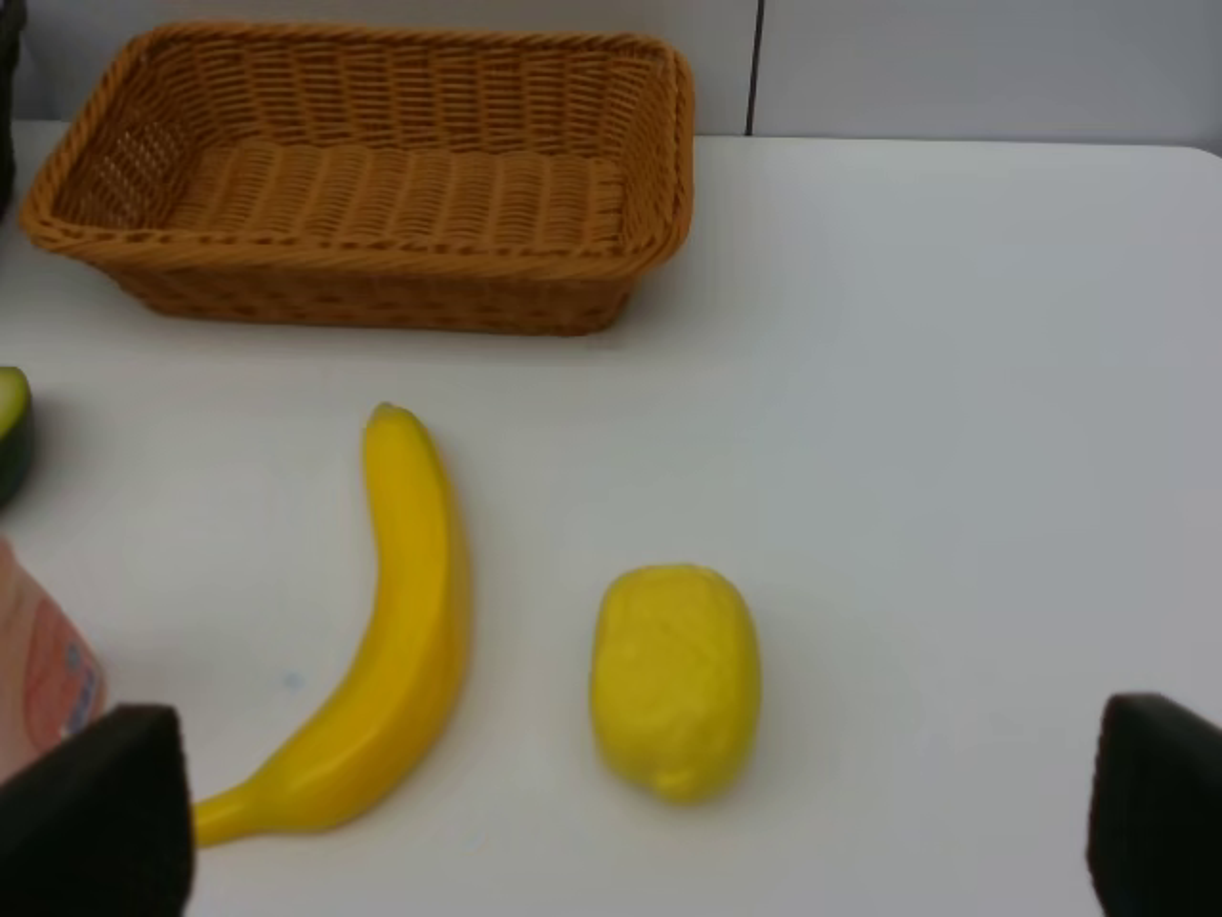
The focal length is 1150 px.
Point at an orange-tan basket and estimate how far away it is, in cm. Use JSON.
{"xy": [252, 172], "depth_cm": 63.1}
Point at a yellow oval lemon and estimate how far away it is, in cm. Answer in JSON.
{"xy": [676, 654], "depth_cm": 37.3}
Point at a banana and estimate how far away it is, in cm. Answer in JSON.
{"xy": [384, 717], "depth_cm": 38.6}
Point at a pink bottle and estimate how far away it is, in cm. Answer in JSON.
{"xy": [52, 688], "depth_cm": 39.0}
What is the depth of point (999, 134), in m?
0.656
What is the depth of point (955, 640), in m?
0.438
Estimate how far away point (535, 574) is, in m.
0.464
